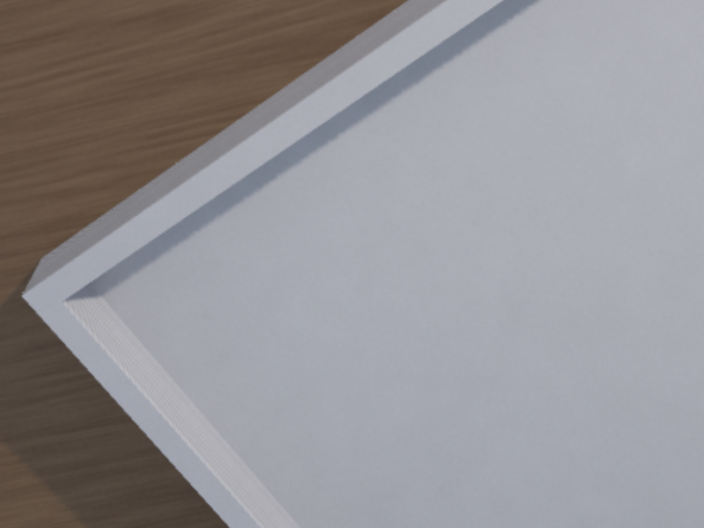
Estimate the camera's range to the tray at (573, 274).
277 mm
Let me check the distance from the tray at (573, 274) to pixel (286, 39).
108 mm
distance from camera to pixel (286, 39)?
243 mm
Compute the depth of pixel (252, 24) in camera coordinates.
240 mm
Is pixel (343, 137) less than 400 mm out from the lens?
Yes
